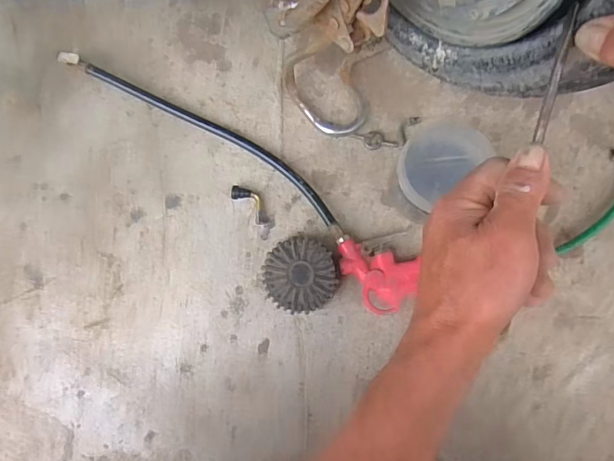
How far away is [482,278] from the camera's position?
272 mm

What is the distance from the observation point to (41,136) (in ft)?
1.608

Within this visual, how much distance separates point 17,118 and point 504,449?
602 millimetres

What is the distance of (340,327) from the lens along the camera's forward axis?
1.513ft

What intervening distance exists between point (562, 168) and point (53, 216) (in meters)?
0.523

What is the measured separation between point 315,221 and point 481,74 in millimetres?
198

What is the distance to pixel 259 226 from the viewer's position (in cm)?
47.3

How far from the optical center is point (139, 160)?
1.584 ft

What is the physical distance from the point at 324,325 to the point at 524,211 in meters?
0.233

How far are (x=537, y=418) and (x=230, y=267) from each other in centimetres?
32.1

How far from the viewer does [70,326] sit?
0.452 metres

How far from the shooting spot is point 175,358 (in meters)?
0.453

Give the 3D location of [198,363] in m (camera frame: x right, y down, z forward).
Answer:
(-0.108, 0.131, 0.455)

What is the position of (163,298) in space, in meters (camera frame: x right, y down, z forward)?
(-0.144, 0.068, 0.459)

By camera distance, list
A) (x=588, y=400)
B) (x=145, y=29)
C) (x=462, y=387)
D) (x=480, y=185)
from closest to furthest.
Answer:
1. (x=462, y=387)
2. (x=480, y=185)
3. (x=588, y=400)
4. (x=145, y=29)

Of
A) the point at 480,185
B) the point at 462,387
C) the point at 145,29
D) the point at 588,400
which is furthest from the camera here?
the point at 145,29

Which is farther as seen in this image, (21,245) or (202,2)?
(202,2)

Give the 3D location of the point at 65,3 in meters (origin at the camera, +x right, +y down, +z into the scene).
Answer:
(-0.281, -0.264, 0.524)

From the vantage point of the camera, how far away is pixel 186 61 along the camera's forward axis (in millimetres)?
509

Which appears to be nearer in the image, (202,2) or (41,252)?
(41,252)

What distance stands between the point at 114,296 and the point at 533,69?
40.9 centimetres

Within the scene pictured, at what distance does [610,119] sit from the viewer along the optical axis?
0.505 metres

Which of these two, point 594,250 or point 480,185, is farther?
point 594,250
